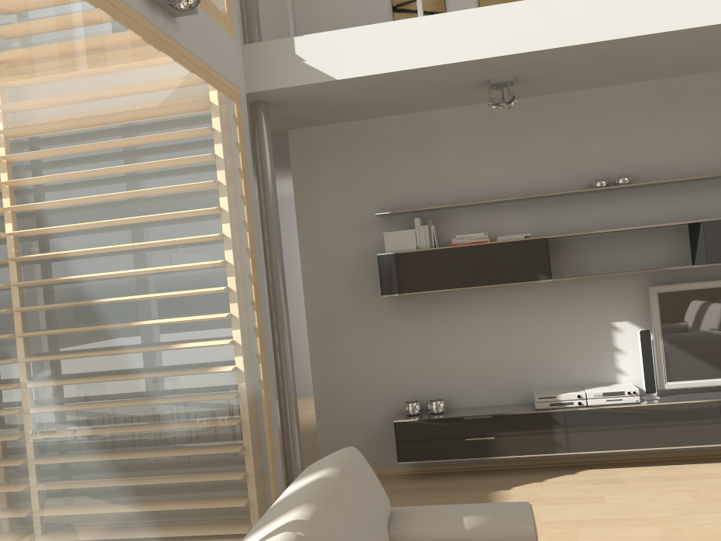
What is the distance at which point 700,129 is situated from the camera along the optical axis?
483 cm

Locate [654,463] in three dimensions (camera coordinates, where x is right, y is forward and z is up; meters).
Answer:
(2.07, 4.79, -1.36)

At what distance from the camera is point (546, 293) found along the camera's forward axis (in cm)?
501

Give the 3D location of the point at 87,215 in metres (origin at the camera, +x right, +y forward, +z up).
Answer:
(-0.95, 2.40, 0.19)

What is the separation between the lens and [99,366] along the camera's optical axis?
93.6 inches

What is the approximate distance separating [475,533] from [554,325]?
2.85 metres

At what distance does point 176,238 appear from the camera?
309 cm

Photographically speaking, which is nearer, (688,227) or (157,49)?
(157,49)

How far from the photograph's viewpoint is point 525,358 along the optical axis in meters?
5.04

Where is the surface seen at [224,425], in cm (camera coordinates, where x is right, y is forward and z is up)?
(-67, 341, -77)

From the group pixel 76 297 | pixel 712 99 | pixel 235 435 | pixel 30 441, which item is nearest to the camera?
pixel 30 441

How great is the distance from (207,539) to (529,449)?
2498mm

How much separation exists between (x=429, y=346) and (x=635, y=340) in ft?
4.86

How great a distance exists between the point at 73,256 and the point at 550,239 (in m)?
3.59

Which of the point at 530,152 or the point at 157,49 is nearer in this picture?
the point at 157,49

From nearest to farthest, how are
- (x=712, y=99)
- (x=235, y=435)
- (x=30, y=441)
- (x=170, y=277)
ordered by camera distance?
(x=30, y=441), (x=170, y=277), (x=235, y=435), (x=712, y=99)

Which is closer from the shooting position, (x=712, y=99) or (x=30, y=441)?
(x=30, y=441)

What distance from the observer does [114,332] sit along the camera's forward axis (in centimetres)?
249

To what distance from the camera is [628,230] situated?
4861 mm

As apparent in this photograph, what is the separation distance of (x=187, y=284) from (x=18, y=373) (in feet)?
3.96

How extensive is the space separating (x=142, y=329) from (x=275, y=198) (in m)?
1.92

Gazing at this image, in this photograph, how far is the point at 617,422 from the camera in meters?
4.64

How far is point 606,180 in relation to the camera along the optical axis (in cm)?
484
